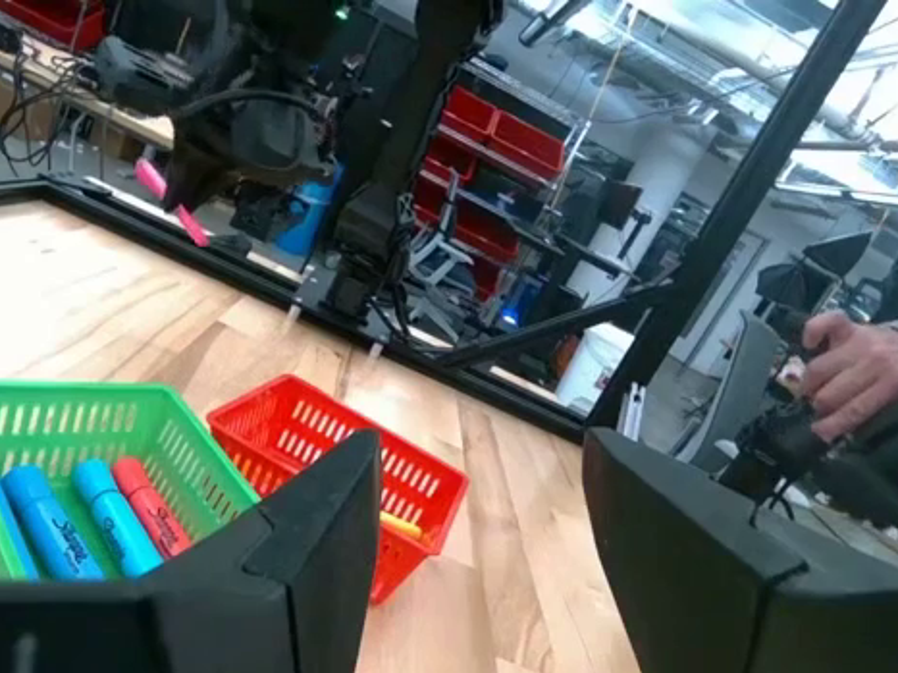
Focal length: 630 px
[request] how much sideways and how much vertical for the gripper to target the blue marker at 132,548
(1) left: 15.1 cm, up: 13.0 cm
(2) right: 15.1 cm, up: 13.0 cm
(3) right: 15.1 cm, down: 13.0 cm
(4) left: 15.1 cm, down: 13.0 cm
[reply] (4) left: 15.1 cm, down: 13.0 cm
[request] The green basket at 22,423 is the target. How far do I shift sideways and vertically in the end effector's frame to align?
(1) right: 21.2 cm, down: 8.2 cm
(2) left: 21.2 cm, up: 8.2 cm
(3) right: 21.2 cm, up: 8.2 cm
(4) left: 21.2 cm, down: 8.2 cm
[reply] (4) left: 21.2 cm, down: 8.2 cm
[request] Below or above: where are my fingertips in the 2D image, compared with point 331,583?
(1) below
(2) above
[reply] (2) above
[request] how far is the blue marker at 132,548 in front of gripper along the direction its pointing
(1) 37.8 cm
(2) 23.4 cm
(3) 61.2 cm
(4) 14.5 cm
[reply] (4) 14.5 cm
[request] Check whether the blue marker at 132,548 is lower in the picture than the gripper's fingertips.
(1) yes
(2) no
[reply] (1) yes
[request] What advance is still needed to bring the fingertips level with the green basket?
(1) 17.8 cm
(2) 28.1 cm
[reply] (1) 17.8 cm
